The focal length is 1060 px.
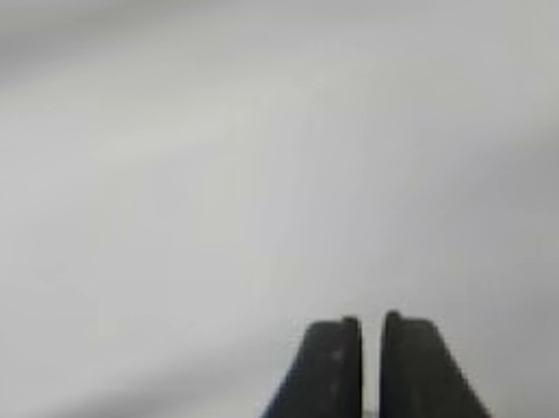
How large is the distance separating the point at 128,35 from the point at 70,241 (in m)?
0.093

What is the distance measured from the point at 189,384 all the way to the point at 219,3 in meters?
0.158

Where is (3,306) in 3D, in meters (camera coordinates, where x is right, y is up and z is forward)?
(-0.088, -0.031, 0.353)

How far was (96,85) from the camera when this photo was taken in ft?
1.313

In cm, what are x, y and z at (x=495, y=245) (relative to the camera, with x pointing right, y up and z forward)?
(6.4, -1.1, 31.2)

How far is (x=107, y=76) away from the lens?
1.316ft

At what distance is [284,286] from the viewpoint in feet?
1.067

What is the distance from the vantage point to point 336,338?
0.368 ft

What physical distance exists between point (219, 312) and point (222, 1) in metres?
0.137

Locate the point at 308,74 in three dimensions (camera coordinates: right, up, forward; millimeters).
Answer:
(10, 47, 372)

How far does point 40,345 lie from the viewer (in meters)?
0.340

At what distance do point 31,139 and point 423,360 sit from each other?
1.013 feet

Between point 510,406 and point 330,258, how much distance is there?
0.243ft

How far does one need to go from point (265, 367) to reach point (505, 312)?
7.1 cm

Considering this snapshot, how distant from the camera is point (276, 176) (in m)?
0.351

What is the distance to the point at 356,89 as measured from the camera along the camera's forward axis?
36.2cm

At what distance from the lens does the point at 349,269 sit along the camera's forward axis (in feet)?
1.056

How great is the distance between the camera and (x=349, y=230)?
1.083 feet
